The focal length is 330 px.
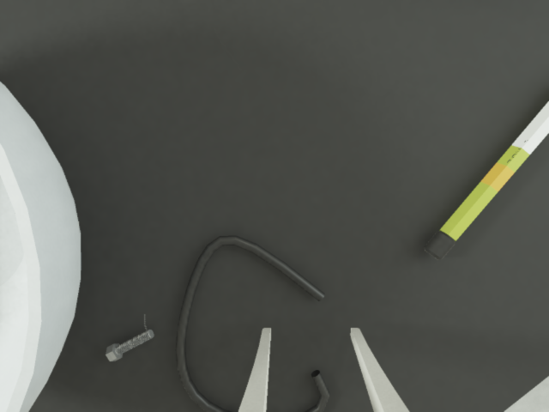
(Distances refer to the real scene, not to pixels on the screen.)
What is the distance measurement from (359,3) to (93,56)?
10.8 cm

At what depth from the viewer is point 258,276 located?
145 mm

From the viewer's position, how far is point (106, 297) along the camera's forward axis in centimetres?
14.6

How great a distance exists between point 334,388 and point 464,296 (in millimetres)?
71

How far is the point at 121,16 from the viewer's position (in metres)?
0.131

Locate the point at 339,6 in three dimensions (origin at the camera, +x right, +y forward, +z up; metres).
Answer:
(0.025, 0.131, 0.078)

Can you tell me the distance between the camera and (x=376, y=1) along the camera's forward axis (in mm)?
130

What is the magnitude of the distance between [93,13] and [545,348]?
23.9 centimetres

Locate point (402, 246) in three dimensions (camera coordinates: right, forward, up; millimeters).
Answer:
(55, 143, -18)

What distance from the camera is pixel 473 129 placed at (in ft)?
0.449

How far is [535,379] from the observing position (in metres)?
0.151

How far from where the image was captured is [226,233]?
142mm

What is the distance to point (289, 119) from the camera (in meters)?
0.136

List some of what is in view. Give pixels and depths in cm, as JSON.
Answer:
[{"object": "bolt", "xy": [120, 348], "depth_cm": 14.4}, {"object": "pencil", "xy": [489, 185], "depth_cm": 13.2}]

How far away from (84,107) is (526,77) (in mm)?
180
